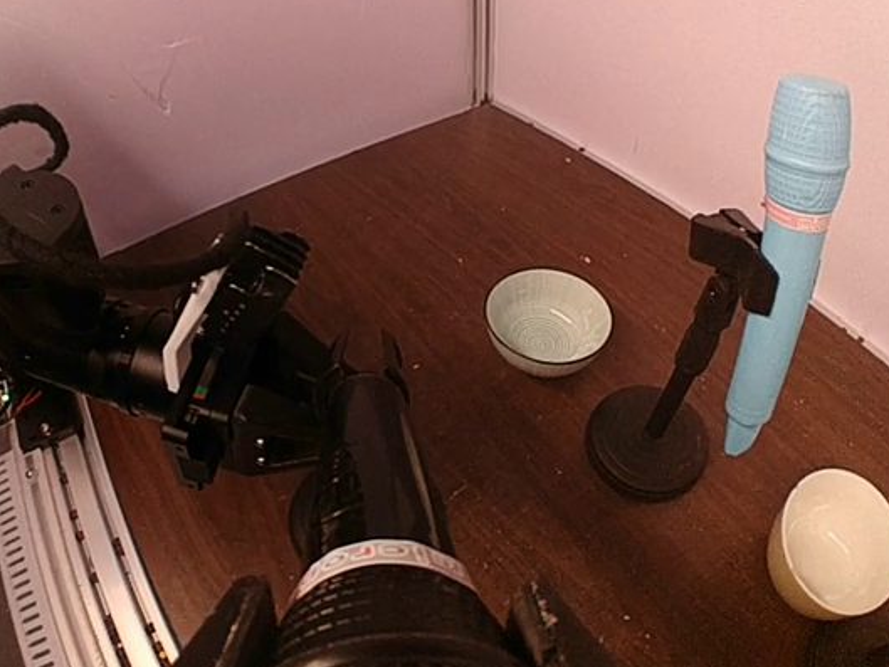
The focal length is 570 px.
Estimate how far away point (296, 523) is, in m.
0.409
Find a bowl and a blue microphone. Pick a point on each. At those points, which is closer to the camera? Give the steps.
Bowl: at (548, 318), depth ≈ 51.6 cm
Blue microphone: at (809, 133), depth ≈ 19.6 cm
Compare the depths: 19.6 < 51.6
Answer: blue microphone
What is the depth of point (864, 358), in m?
0.467
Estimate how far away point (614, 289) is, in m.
0.567
